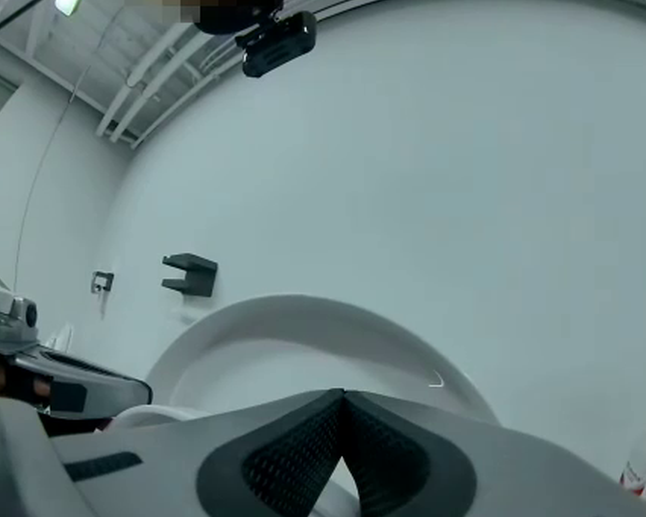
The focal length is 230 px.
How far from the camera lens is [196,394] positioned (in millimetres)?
191

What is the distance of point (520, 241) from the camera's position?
30.0 centimetres

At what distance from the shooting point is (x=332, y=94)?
0.681 m

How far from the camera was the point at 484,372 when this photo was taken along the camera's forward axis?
26.5 cm

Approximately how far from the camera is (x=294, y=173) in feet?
2.005

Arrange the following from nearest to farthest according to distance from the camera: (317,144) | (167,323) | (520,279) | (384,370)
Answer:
1. (384,370)
2. (520,279)
3. (317,144)
4. (167,323)

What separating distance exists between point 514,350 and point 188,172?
130.0cm

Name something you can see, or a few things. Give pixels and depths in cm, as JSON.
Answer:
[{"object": "white arch", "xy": [308, 343], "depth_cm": 17.8}]

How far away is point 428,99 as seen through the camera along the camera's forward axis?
0.498 m

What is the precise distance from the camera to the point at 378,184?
1.551ft

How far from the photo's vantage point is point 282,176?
630 millimetres

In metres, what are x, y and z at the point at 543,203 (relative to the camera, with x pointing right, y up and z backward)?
(0.383, 0.108, -0.297)

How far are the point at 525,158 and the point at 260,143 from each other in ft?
2.518

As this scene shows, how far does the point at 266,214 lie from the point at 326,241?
0.218 metres

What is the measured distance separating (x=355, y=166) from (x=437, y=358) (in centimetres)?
49.0

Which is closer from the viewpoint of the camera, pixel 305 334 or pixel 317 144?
pixel 305 334

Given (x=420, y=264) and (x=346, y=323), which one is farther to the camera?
(x=420, y=264)

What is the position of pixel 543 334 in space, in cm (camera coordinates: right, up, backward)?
(32.6, -10.7, -23.9)
